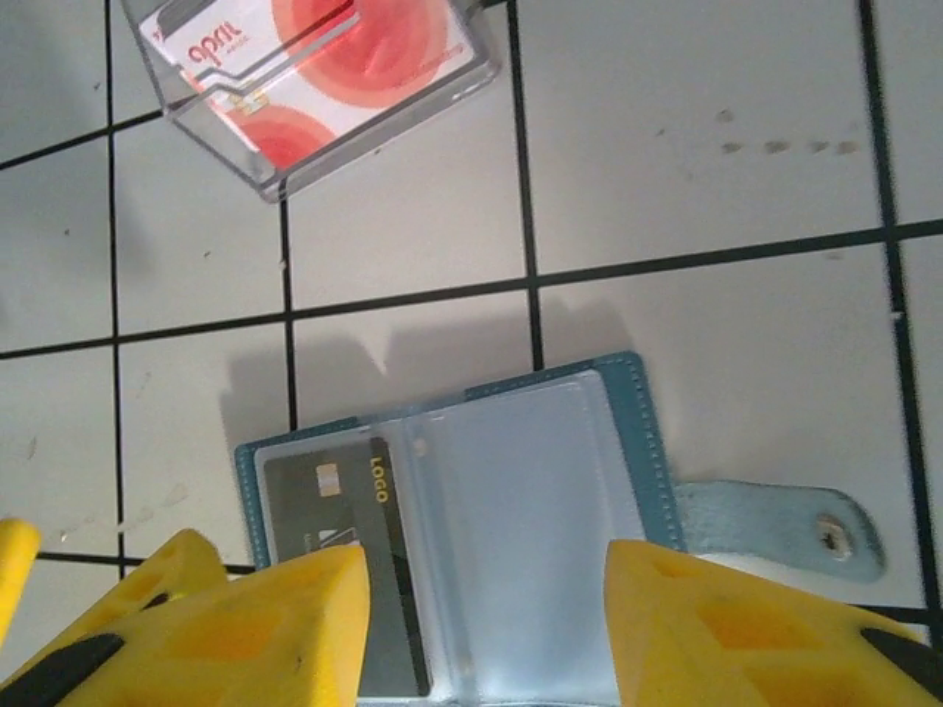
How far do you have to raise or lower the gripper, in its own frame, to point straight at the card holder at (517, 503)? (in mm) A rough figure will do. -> 50 millimetres down
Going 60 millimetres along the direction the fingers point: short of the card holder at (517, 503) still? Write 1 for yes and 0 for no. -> 1
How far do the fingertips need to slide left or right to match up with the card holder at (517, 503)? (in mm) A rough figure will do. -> 12 millimetres to the right
